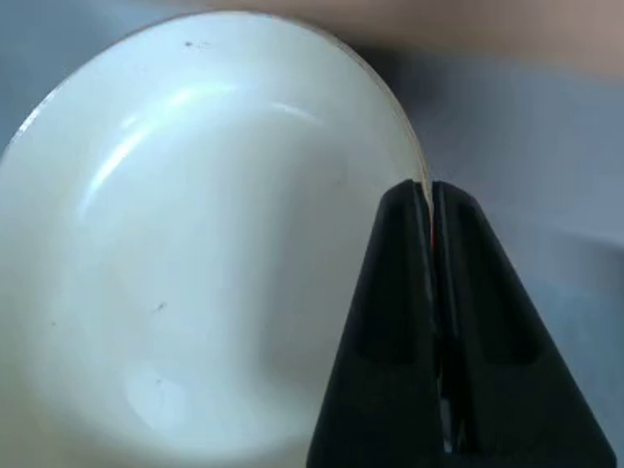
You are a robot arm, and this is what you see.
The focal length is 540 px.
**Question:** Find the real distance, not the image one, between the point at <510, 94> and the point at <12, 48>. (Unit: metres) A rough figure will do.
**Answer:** ~0.53 m

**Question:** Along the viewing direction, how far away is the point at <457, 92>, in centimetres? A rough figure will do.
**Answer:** ~54 cm

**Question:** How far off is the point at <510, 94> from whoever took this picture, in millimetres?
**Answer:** ~516 mm

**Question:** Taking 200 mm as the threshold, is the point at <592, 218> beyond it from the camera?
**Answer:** yes

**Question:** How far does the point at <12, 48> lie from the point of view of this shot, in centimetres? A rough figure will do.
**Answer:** ~62 cm

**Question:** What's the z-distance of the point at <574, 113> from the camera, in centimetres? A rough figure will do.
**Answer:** ~49 cm

